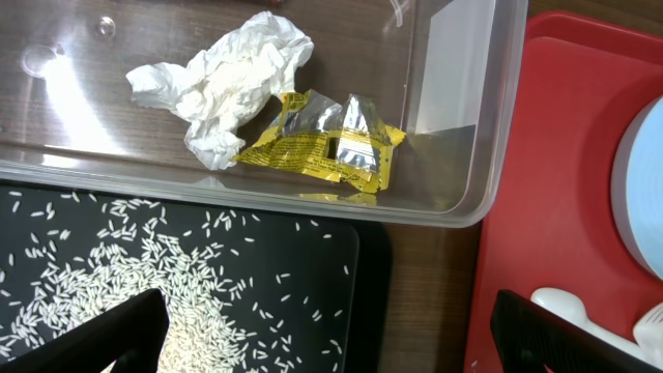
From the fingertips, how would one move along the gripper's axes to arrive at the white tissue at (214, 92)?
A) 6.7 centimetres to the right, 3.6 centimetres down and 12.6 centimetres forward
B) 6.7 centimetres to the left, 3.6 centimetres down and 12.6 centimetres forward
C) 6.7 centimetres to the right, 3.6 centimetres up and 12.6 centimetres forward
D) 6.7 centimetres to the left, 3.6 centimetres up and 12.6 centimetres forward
D) 6.7 centimetres to the left, 3.6 centimetres up and 12.6 centimetres forward
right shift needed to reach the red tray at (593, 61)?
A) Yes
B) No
A) Yes
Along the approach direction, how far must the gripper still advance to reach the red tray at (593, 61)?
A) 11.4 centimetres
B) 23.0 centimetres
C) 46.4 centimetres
B) 23.0 centimetres
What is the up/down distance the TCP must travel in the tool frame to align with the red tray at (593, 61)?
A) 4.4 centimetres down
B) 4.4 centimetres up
B) 4.4 centimetres up
